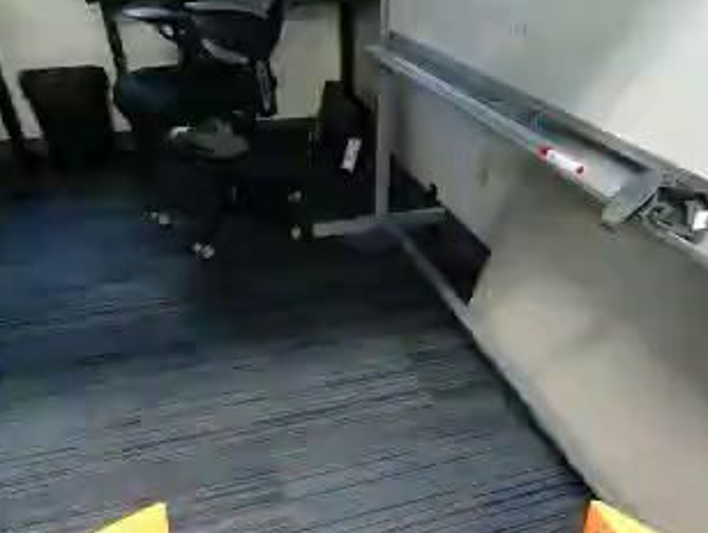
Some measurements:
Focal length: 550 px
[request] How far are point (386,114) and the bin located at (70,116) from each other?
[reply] 1.65 m
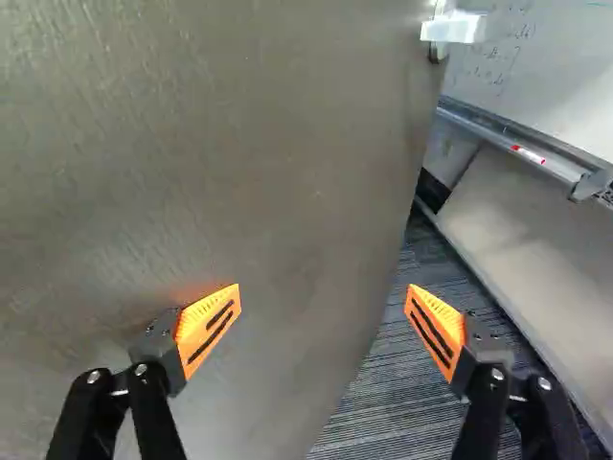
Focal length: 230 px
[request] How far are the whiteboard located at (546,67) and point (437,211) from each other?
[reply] 0.97 m
